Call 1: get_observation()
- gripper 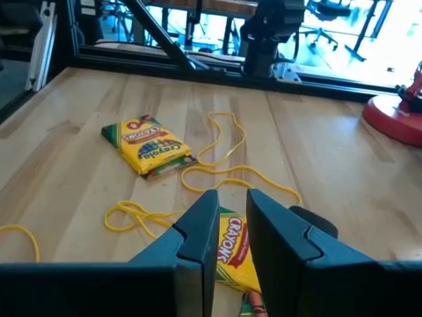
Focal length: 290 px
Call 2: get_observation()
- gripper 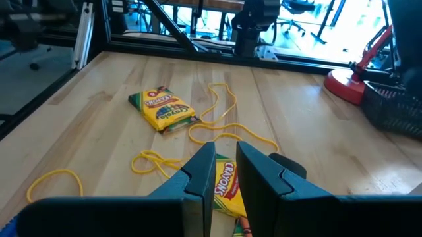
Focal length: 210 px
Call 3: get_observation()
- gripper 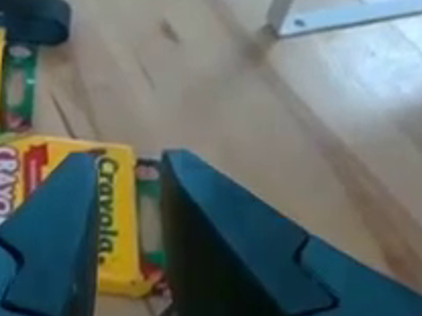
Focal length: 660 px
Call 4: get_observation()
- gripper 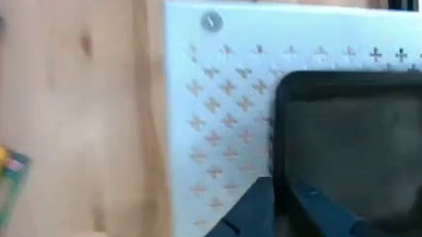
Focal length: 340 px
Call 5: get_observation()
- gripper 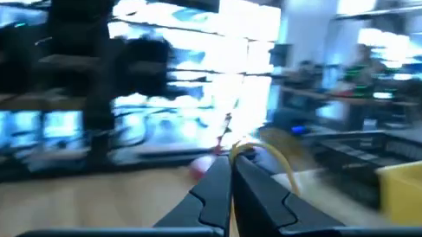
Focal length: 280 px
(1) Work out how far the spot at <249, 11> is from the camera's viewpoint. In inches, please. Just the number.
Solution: 175.3
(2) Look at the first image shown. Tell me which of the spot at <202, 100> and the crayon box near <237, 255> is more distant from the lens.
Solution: spot at <202, 100>
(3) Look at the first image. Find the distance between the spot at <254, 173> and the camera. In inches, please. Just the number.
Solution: 13.7
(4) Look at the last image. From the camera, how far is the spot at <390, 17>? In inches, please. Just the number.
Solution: 166.5
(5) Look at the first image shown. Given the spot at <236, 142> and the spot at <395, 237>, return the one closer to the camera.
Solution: spot at <395, 237>
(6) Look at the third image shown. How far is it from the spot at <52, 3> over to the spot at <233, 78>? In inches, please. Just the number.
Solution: 4.3
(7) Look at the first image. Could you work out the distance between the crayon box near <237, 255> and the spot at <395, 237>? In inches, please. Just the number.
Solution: 7.0
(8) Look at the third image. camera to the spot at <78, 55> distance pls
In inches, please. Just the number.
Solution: 14.2
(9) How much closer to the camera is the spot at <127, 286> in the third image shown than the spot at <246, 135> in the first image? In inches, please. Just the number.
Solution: 5.4
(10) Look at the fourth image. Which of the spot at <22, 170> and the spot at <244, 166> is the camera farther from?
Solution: spot at <22, 170>
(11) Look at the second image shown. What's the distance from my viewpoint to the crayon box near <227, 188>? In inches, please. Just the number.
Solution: 9.5
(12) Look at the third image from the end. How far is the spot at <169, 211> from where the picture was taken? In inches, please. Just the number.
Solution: 4.1
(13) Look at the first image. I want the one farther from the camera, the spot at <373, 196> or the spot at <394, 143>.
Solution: spot at <394, 143>
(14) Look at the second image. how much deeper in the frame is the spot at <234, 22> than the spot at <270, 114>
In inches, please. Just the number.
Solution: 4.8
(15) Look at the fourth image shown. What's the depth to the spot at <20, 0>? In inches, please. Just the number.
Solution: 11.1
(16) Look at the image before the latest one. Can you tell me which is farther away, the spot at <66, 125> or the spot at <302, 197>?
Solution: spot at <66, 125>
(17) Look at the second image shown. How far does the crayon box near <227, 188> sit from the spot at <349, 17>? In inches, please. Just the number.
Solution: 176.3
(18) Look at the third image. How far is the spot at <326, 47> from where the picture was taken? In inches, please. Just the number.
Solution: 16.5
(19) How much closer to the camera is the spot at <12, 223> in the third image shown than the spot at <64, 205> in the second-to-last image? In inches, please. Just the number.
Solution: 8.3
